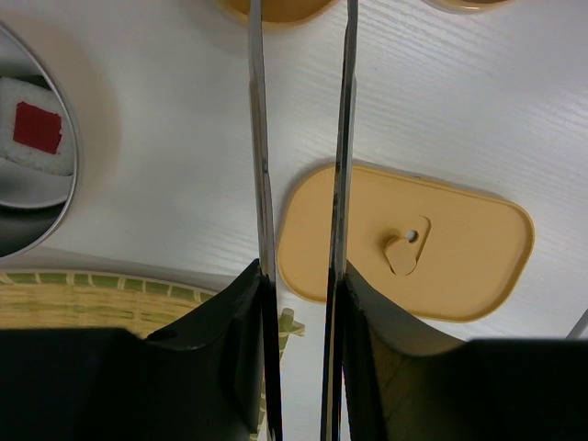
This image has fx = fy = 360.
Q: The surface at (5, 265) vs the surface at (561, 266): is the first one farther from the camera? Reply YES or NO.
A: NO.
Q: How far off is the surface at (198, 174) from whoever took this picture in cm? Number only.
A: 22.2
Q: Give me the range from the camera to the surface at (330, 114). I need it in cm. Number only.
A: 22.0
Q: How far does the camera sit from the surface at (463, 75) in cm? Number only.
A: 22.1
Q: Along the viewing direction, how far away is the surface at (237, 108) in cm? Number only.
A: 21.1
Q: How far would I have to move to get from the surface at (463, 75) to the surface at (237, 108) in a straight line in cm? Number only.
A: 14.1
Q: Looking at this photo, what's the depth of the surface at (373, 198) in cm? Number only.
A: 23.8
